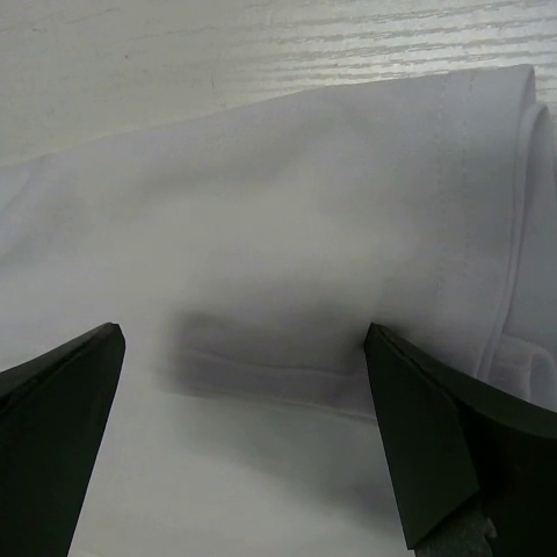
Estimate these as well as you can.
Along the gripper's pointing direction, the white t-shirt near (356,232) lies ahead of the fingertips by 2.3 cm.
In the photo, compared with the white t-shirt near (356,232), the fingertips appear lower.
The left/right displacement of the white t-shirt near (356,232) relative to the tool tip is 3.6 cm right.
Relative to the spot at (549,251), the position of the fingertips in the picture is lower.
